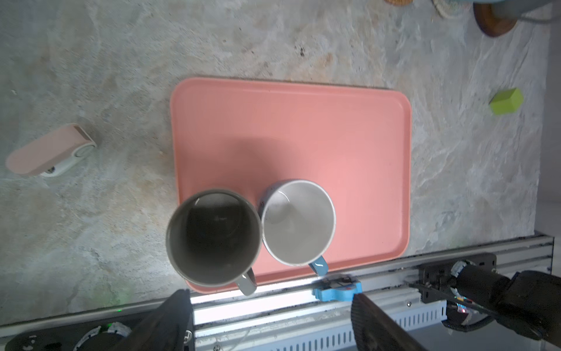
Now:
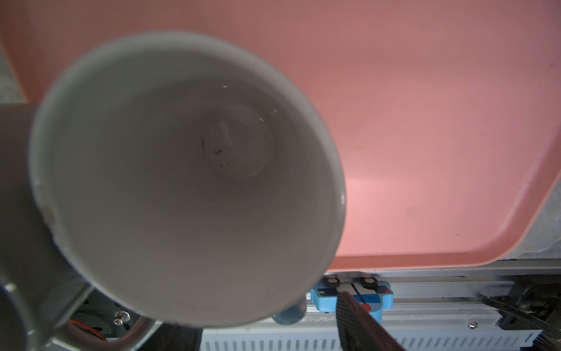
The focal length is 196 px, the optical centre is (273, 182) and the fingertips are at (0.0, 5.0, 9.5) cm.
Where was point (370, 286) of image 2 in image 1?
[347, 281]
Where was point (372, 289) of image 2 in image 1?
[349, 282]
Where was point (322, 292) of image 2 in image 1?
[322, 288]
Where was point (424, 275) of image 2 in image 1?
[373, 271]
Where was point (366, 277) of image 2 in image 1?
[344, 277]
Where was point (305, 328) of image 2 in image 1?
[314, 328]
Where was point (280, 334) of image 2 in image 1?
[298, 337]
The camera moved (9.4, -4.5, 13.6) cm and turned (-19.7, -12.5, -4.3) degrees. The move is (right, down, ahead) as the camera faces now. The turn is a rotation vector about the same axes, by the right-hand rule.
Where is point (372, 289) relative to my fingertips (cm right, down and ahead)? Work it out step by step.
Same point in image 1: (349, 282)
Lens distortion: small
Corrected for the turn = (349, 282) rotated by (19.7, 12.5, 4.3) degrees = (386, 220)
Disparity in y = 220 − 289 = -69 px
Pixels from centre = 220 − 182 = 38 px
Depth = (focal length × move down − pixels from centre × move ahead) ÷ disparity = (196 × (-4.5) − 38 × 13.6) ÷ (-69) = (-882 − 516.8) ÷ (-69) = -1398.8 ÷ (-69) = 20.3 cm
Right of the camera ≈ 10.3 cm
Down from the camera ≈ 10.3 cm
Offset = (right, down, depth) − fingertips = (10.3, 10.3, 20.3) − (0.0, 5.0, 9.5) = (10.3, 5.3, 10.8) cm
If I closed now, would that point be between the fingertips? no
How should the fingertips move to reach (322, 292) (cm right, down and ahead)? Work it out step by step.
Same point in image 1: (322, 288)
Lens distortion: small
Corrected for the turn = (322, 288) rotated by (19.7, 12.5, 4.3) degrees = (356, 221)
Disparity in y = 221 − 292 = -71 px
Pixels from centre = 221 − 182 = 39 px
Depth = (focal length × move down − pixels from centre × move ahead) ÷ disparity = (196 × (-4.5) − 39 × 13.6) ÷ (-71) = (-882 − 530.4) ÷ (-71) = -1412.4 ÷ (-71) = 19.9 cm
Right of the camera ≈ 5.0 cm
Down from the camera ≈ 10.4 cm
Offset = (right, down, depth) − fingertips = (5.0, 10.4, 19.9) − (0.0, 5.0, 9.5) = (5.0, 5.4, 10.4) cm
If I closed now, would that point be between the fingertips? no
